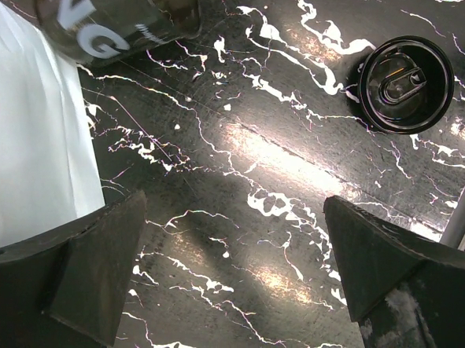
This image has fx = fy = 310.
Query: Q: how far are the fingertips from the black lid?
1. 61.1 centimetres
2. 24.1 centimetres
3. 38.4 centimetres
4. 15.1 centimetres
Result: 2
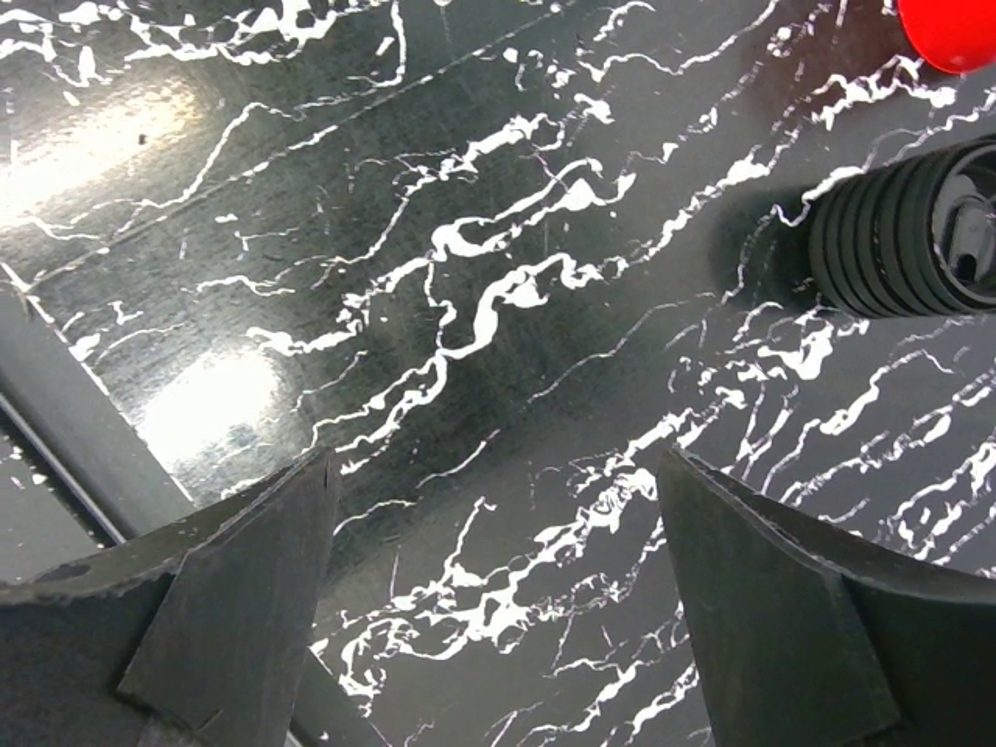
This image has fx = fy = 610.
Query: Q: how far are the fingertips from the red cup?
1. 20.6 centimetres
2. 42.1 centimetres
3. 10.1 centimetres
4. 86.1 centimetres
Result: 2
